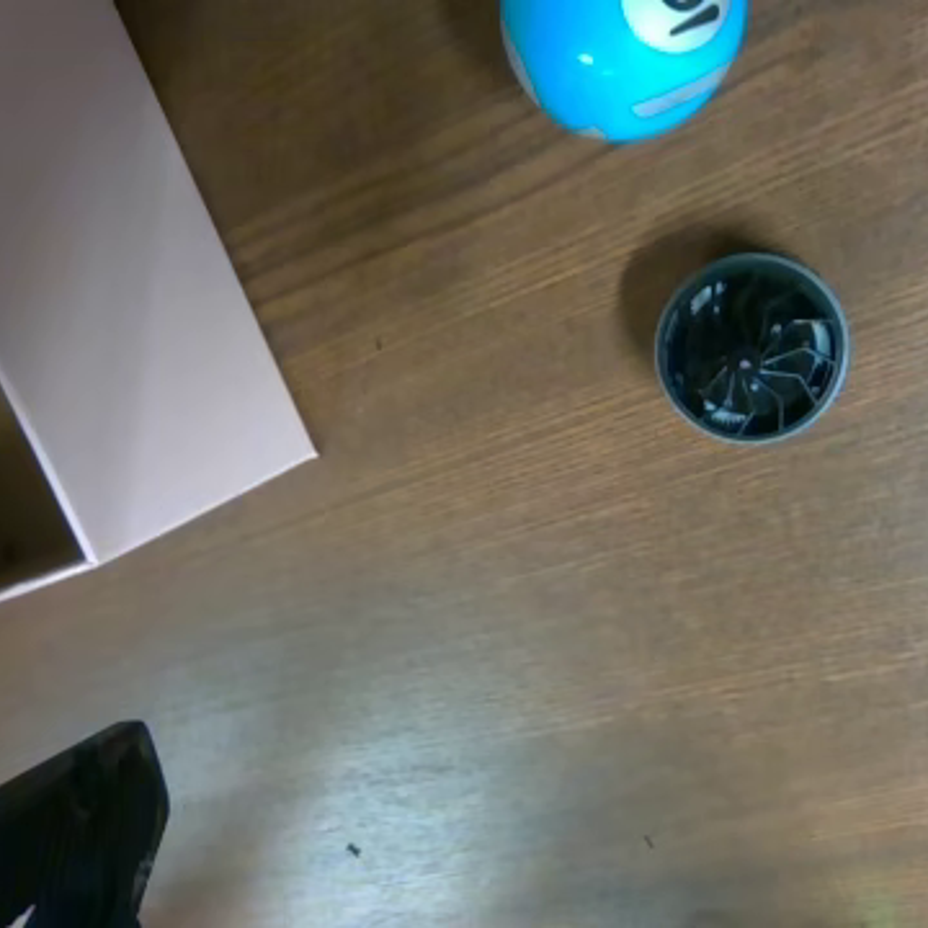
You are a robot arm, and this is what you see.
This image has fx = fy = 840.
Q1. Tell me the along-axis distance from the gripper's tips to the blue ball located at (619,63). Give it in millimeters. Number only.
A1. 141

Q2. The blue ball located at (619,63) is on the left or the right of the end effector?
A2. right

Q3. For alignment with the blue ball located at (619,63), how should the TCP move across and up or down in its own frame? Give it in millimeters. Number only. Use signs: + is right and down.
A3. [12, -75]

